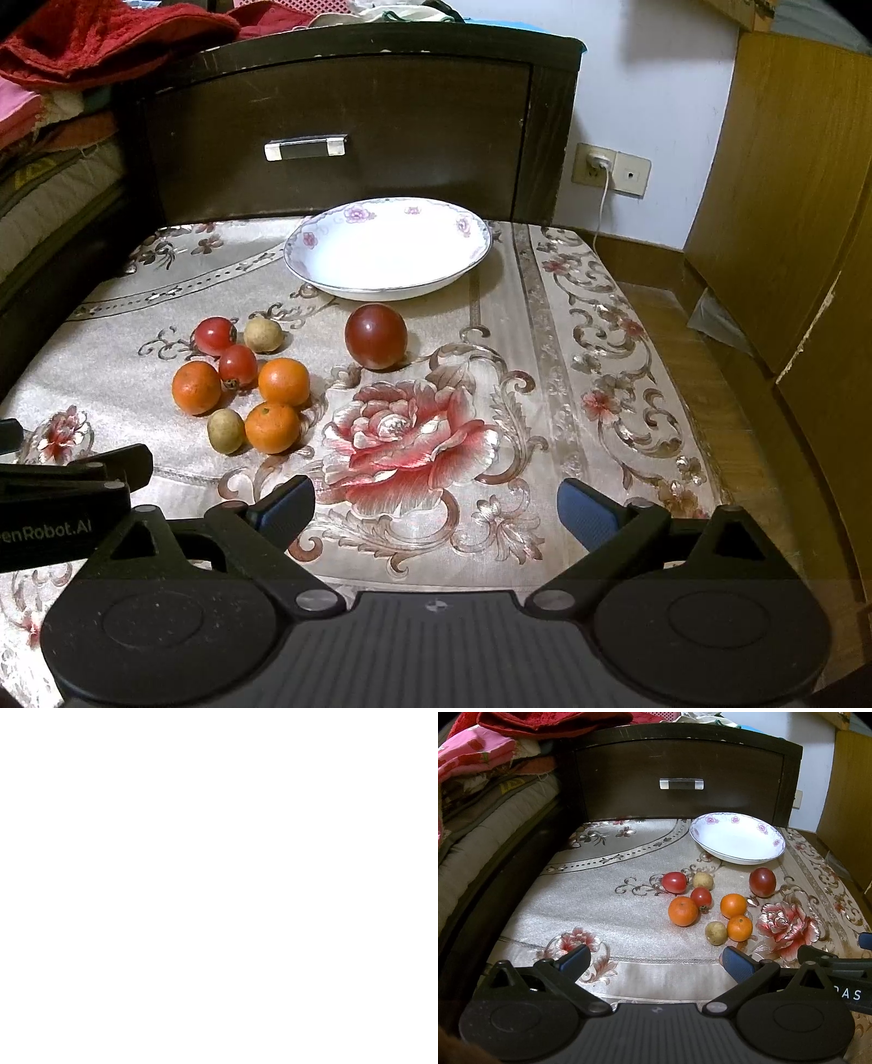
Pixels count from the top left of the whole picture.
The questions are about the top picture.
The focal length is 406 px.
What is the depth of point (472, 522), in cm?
18.9
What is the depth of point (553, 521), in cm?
18.8
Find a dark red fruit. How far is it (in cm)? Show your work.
Location: (376, 336)
Opposite edges: (376, 303), (376, 370)
Size in the image = 370 - 303 = 67 px
Actual size ~ 4.2 cm
Distance from the camera = focal length * actual size / size in the image = 406 * 4.2 / 67 = 25.5 cm
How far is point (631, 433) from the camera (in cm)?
22.7
